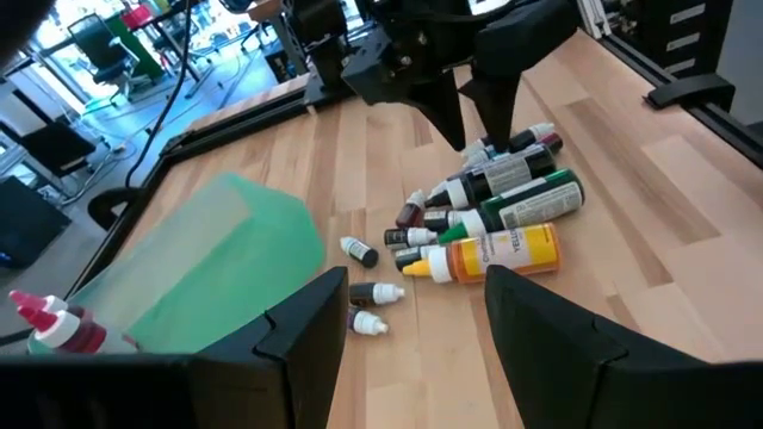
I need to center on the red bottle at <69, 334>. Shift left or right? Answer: left
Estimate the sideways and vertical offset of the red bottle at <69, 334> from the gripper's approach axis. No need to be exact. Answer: left by 27 centimetres and down by 14 centimetres
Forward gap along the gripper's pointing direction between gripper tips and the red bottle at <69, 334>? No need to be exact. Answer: 17 centimetres
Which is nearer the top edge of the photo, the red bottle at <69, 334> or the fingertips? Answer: the fingertips
